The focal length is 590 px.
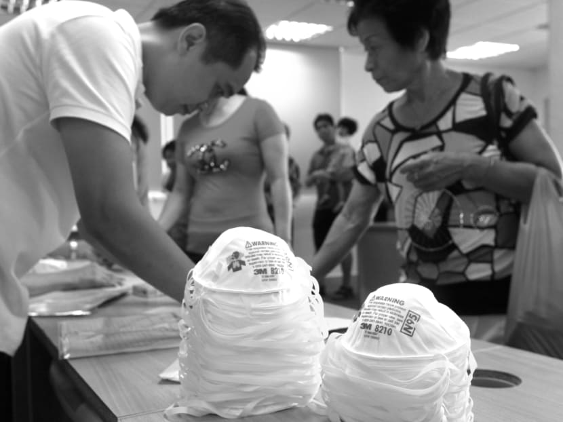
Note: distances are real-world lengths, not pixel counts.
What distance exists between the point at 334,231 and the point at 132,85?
0.77 metres

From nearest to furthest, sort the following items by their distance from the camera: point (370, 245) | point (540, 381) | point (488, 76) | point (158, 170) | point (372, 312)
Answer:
point (372, 312), point (540, 381), point (488, 76), point (370, 245), point (158, 170)

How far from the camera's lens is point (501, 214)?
4.27ft

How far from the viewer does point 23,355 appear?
1461 millimetres

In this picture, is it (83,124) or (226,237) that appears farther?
(83,124)

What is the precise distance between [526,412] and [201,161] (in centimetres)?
144

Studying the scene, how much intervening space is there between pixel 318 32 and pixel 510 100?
189 inches

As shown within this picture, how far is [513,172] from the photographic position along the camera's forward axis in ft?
4.03

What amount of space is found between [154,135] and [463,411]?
5627 millimetres

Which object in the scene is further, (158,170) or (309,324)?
(158,170)

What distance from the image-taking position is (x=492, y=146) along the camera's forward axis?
1.31 m

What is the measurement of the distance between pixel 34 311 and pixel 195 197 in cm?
81

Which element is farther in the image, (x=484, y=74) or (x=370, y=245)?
(x=370, y=245)

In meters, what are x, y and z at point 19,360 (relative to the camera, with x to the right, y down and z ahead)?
(-0.66, 0.38, 1.47)

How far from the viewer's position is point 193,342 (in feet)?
2.01

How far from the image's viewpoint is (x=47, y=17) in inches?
36.6

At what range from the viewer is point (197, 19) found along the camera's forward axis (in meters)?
1.08

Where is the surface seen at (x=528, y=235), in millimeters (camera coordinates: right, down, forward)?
(504, 50, 1194)

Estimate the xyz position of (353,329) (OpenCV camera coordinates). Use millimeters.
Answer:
(69, 113, 562)

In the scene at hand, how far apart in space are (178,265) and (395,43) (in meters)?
0.80

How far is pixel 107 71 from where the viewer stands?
2.88 ft

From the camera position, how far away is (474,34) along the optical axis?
6.18 metres

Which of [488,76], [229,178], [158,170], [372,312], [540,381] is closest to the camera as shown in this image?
[372,312]
